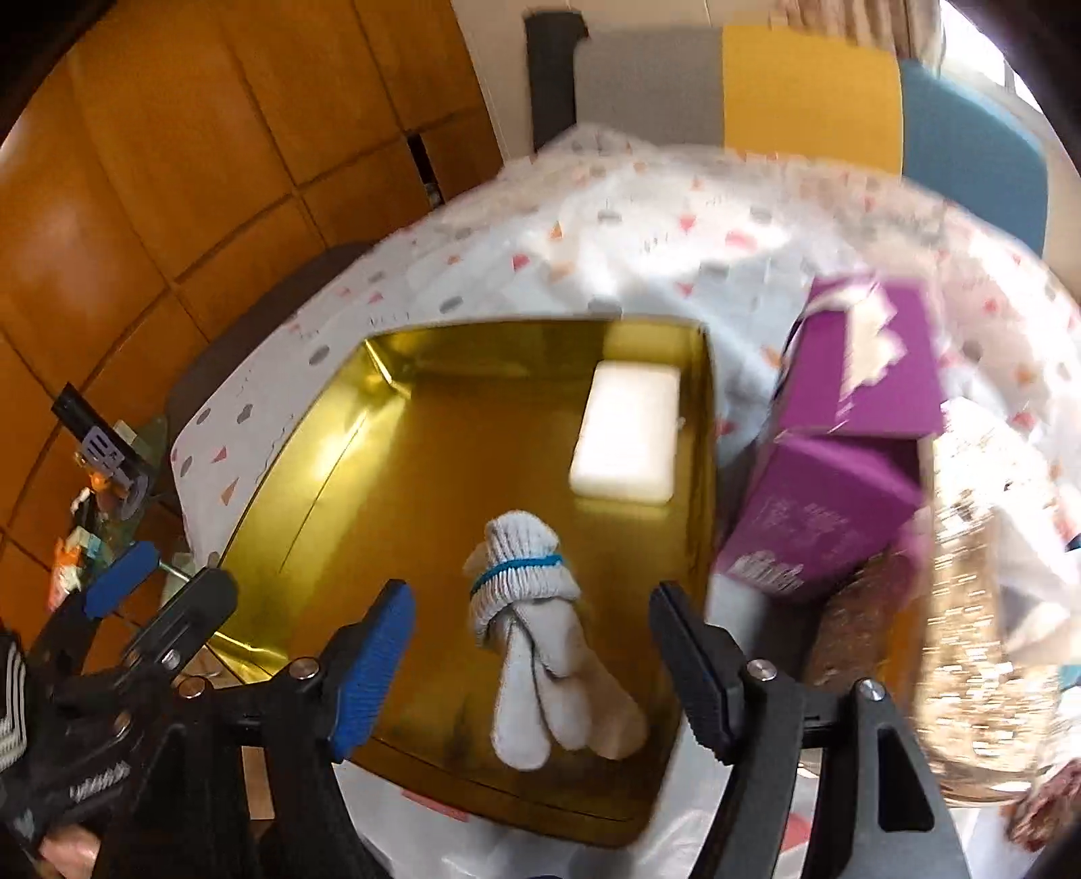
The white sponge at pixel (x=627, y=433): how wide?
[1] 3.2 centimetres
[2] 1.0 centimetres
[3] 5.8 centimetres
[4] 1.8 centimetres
[3] 5.8 centimetres
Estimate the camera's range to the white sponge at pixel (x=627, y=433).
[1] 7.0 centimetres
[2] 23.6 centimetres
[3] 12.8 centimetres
[2] 23.6 centimetres
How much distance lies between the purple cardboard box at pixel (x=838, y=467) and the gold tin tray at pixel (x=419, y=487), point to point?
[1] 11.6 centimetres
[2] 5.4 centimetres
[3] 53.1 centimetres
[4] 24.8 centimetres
[4] 24.8 centimetres
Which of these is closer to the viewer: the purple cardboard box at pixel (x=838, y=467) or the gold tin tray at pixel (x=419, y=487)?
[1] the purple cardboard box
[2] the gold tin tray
[1] the purple cardboard box
